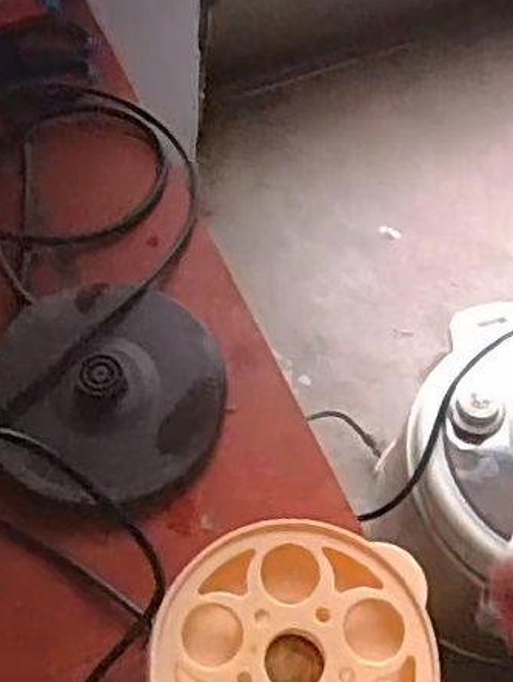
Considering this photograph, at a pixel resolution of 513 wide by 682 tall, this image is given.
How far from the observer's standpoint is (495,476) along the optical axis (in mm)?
743

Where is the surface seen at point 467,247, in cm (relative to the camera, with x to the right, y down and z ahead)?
(27.7, -12.4, 116.6)

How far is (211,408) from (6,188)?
229 mm

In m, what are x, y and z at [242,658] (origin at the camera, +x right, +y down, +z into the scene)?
(-0.007, 0.159, 0.447)

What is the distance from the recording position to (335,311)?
1.115m

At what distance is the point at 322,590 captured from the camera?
1.524 ft

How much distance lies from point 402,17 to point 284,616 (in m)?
1.040

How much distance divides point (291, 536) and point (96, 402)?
153 millimetres

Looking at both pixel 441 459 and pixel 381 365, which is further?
pixel 381 365

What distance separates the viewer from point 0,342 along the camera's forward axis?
57.2cm

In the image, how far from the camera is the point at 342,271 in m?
1.140

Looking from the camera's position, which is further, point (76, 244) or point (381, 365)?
point (381, 365)

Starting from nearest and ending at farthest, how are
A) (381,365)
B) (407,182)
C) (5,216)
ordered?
(5,216)
(381,365)
(407,182)

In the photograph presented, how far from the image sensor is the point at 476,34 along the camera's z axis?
4.385 ft

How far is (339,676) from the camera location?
0.445 meters

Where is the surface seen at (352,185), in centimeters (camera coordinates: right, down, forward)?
(12.9, -21.0, 119.4)

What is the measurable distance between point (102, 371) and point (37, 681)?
18.2 cm

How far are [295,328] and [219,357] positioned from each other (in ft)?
1.672

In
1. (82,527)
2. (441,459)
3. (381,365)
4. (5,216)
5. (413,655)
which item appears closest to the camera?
(413,655)

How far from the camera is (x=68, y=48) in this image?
720mm

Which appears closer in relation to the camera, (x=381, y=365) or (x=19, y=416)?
(x=19, y=416)

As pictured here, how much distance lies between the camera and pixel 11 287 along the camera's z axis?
0.596 metres

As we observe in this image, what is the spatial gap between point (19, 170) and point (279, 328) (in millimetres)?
491
